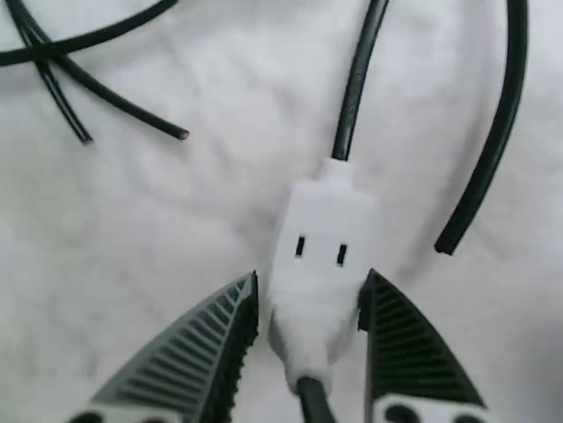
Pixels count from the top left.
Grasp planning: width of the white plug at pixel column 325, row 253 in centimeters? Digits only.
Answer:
2.6
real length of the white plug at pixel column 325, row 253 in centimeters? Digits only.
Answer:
5.8
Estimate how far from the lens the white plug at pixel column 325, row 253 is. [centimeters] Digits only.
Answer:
11.0
